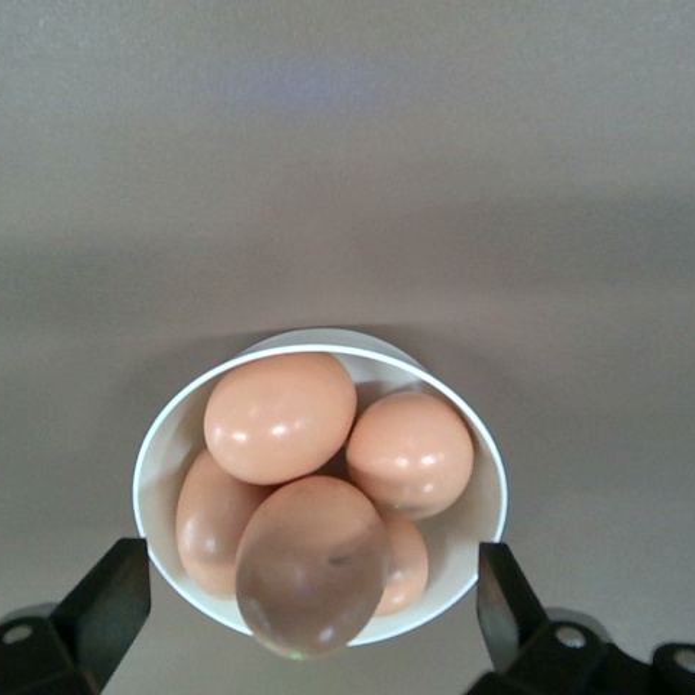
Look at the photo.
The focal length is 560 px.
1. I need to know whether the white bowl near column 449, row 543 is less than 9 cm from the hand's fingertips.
Yep
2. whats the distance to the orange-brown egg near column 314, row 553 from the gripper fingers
About 1.6 cm from the orange-brown egg near column 314, row 553.
